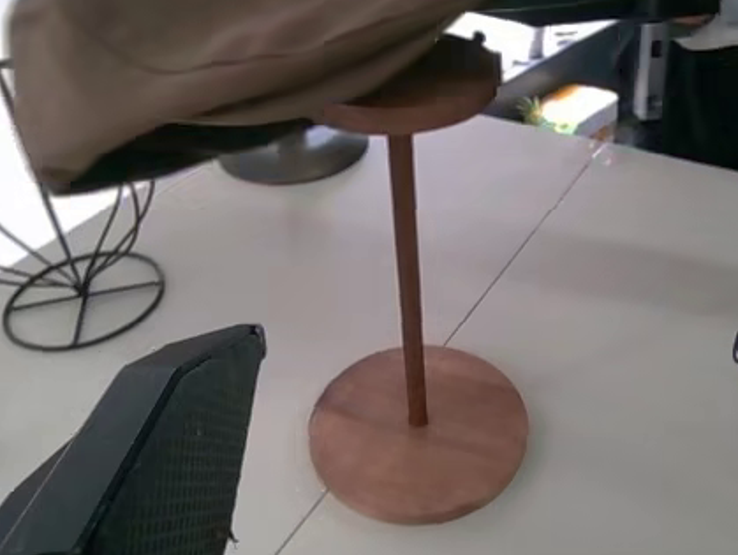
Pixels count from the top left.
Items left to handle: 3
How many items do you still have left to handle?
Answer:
I have 3 items left to handle.
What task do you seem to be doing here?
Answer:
I seem to be placing a brown fabric item, possibly a hat, on a wooden stand or taking it off.
I want to know how far the surface at column 624, row 326 is from the wooden hat stand @ column 407, row 268. Answer in a sentence.
Answer:
Going straight from the surface at column 624, row 326 to the wooden hat stand @ column 407, row 268 covers 23.2 cm.
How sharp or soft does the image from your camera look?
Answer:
Somewhat soft and blurry
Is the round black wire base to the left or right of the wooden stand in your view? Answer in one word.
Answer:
Left
the wooden hat stand @ column 407, row 268 further than 26 cm from cam
Yes or no?
Answer:
Yes
Quick one: how much further out is the surface at column 483, row 430 than the surface at column 117, row 32? Answer in a sentence.
Answer:
Along the viewing axis, the surface at column 483, row 430 lies beyond the surface at column 117, row 32 by 14.3 cm.
